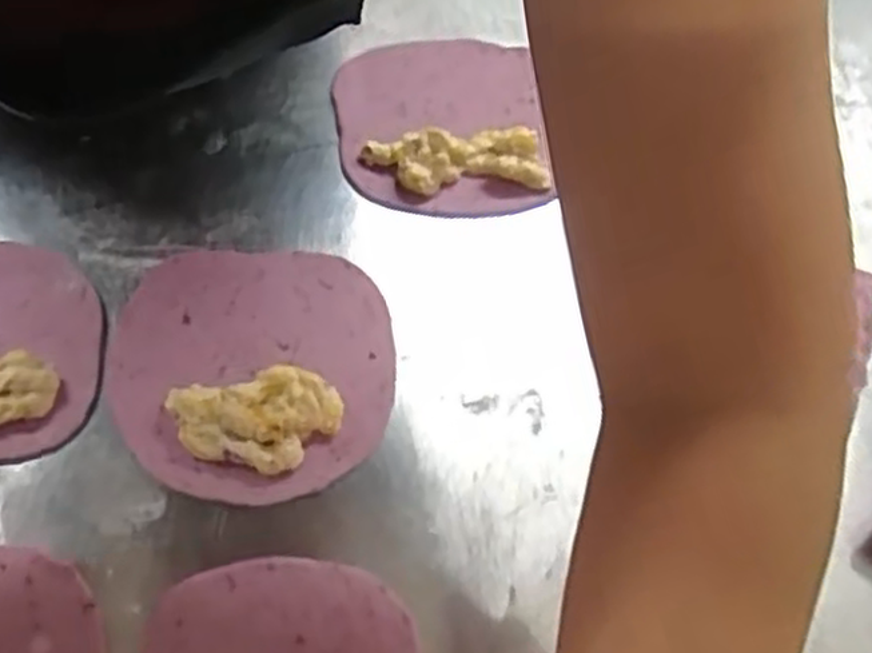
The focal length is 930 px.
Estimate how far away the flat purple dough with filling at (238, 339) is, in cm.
49.0
